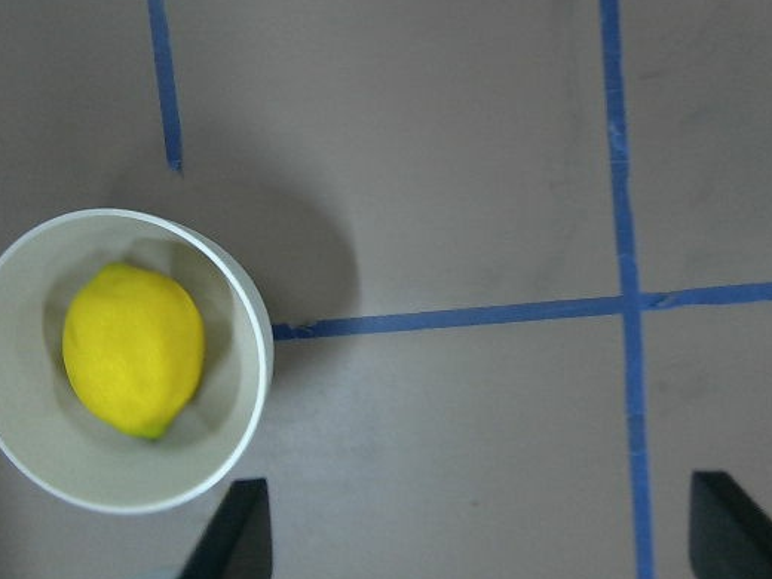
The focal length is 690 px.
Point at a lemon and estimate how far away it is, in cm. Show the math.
Position in the image: (132, 337)
Edge pixels: (98, 416), (167, 277)
Apparent size = √((167 - 98)² + (416 - 277)²) = 155 px
Physical size ≈ 7.9 cm
Distance from the camera = focal length · physical size / apparent size = 690 · 7.9 / 155 = 35.2 cm
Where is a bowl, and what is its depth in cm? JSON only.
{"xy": [100, 468], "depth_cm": 36.0}
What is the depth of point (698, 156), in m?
0.363
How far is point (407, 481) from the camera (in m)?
0.399
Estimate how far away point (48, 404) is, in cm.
36.6
